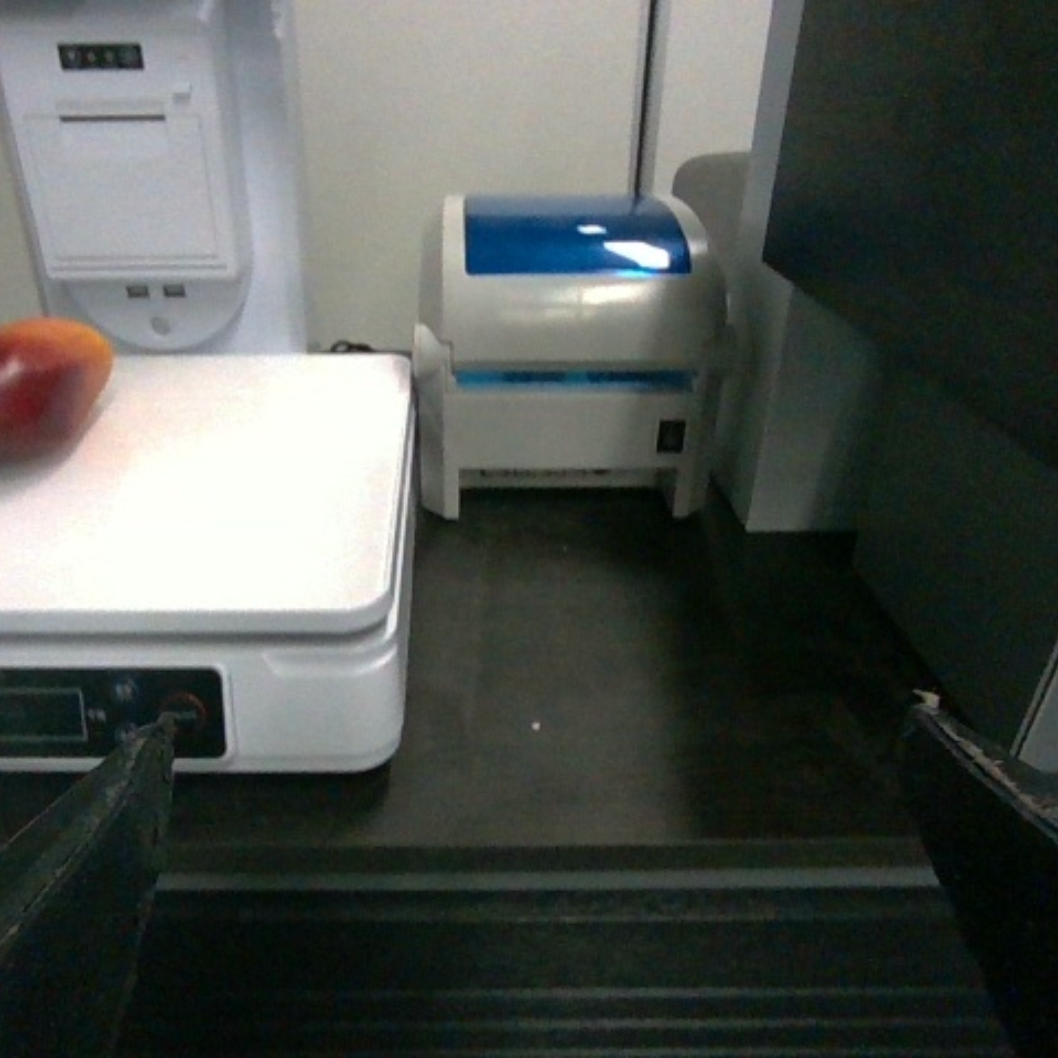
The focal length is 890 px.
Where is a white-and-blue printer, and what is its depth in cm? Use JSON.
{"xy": [571, 355], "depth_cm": 50.1}
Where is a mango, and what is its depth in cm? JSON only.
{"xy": [16, 391], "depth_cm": 38.3}
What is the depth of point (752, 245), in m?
0.516
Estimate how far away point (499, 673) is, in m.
0.427
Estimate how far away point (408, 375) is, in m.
0.527
